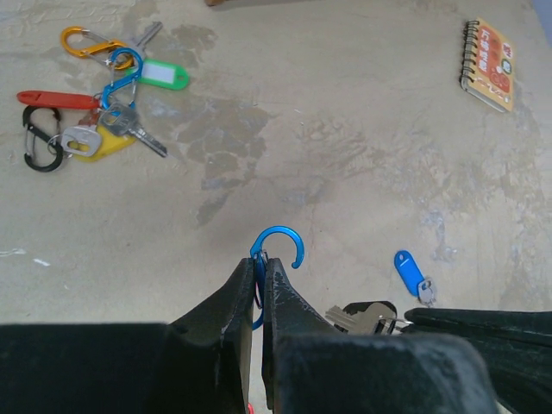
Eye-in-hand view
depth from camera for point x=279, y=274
12.0 cm
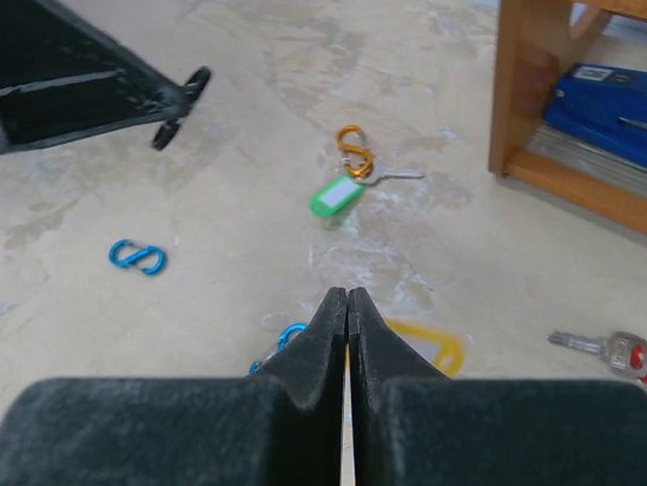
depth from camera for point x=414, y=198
33.3 cm
